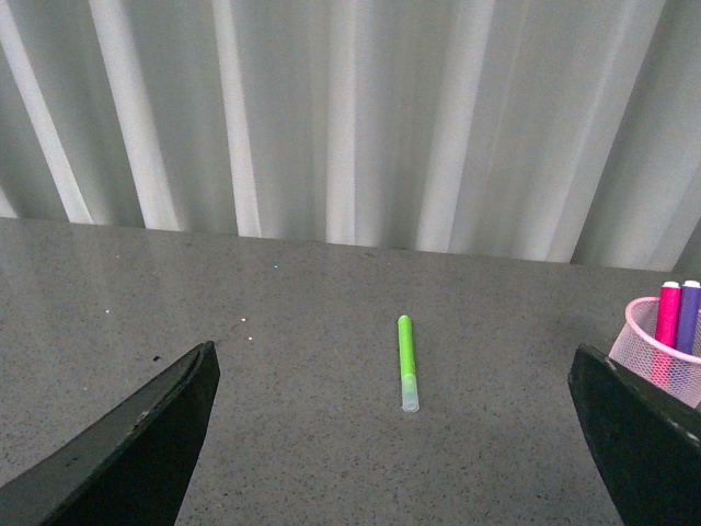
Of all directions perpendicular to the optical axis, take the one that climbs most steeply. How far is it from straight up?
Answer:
roughly 30°
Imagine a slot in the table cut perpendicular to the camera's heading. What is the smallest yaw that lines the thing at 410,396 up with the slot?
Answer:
roughly 87°
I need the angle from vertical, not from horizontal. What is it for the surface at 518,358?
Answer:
roughly 90°
